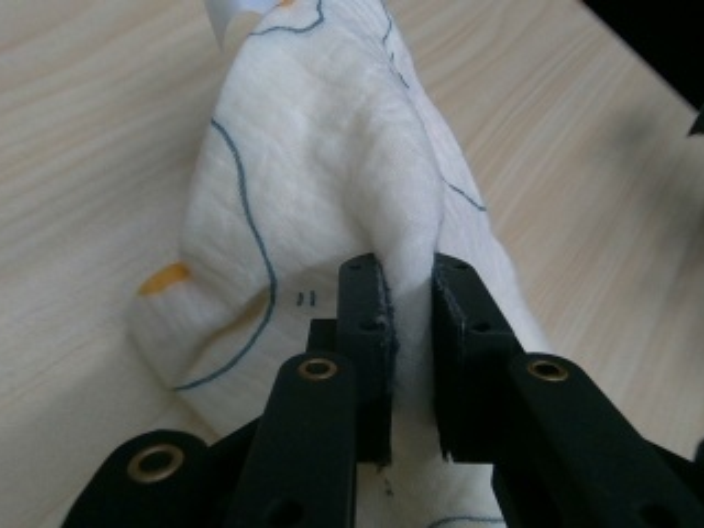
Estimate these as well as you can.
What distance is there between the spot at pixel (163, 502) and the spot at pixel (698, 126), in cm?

26.7

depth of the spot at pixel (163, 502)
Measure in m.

0.051

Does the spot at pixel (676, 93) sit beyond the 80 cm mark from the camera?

Nope.

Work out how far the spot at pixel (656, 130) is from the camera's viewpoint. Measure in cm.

28.0

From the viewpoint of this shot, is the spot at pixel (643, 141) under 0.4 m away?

Yep.

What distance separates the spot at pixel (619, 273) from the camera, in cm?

22.0

